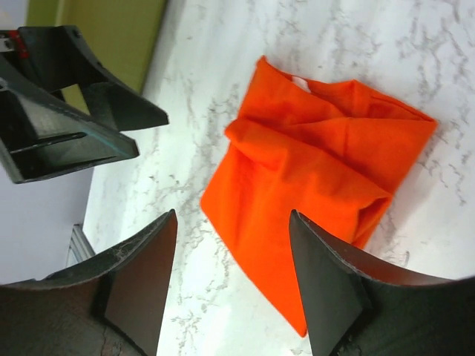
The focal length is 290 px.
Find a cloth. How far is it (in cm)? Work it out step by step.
Pixel: (329, 152)
Edges: (242, 268), (355, 81)
Size in the image = sqrt((355 - 242)**2 + (268 - 81)**2) = 218 px
Real size ~ 21.3 cm
Depth = focal length * real size / size in the image = 290 * 21.3 / 218 = 28.3 cm
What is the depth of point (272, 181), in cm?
27.9
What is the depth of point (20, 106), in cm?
18.8
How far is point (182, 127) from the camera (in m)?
0.474
